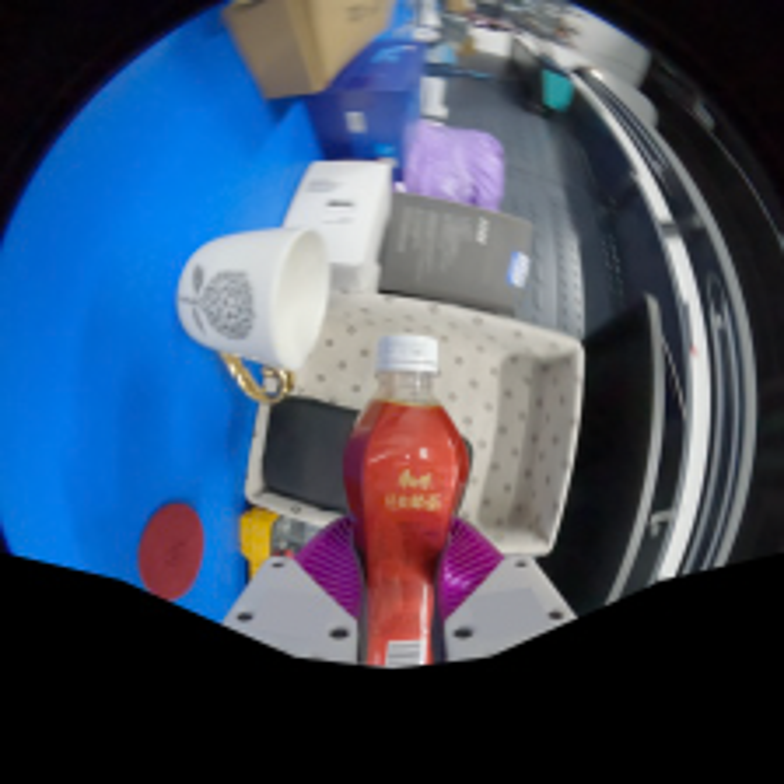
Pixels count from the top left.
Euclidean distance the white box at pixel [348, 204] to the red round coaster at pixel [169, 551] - 0.356m
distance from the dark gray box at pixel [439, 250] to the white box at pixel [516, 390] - 0.210m
